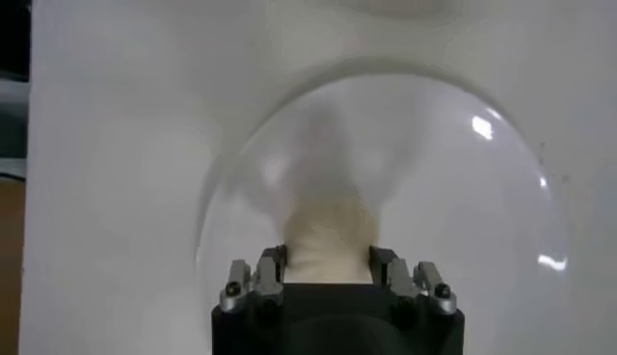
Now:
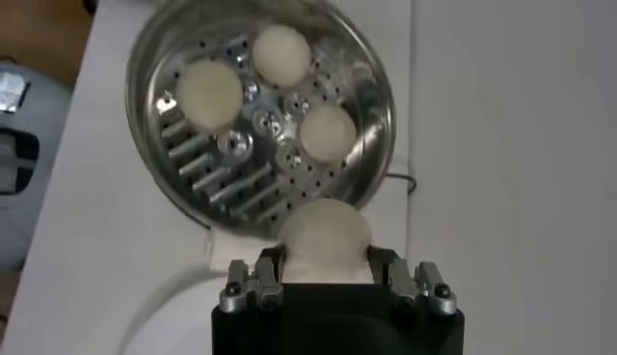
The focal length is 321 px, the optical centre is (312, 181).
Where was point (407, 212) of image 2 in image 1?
out of view
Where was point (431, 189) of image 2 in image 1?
out of view
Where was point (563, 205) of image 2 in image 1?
out of view
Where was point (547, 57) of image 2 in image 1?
out of view
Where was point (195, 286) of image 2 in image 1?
[315, 99]
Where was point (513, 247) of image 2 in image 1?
out of view
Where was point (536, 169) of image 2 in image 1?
out of view
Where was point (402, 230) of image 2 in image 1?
out of view
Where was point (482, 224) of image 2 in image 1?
out of view
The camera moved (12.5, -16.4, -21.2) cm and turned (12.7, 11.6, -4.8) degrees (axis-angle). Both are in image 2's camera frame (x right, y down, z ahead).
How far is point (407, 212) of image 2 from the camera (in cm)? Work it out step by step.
Same point in image 1: out of view, so can't triangulate
Depth by eye ≈ 62.0 cm
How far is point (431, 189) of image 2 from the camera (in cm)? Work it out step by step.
Same point in image 1: out of view, so can't triangulate
Depth by eye ≈ 64.8 cm
